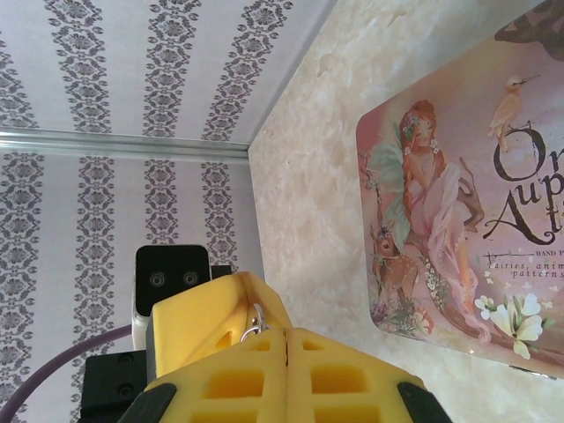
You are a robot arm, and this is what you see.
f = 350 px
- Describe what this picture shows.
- A yellow gripper is over a pale marbled surface beside a pink, fairy-illustrated item with rounded corners, with grey and white patterned panels to the left.
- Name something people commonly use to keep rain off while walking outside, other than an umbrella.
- A raincoat
- How far is the tin box at [458, 203] from where the picture was taken? Spell it out.
- twenty-one centimetres
- What distance separates the point at [388, 114] from the camera? Spell it out.
- twenty-six centimetres
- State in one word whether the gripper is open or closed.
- Closed
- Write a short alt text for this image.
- Yellow gripper jaws near a pink item decorated with a fairy, a bird and flowers.
- How long would a straight line from the tin box at [458, 203] to the point at [517, 312] be? Spell it out.
- seven centimetres
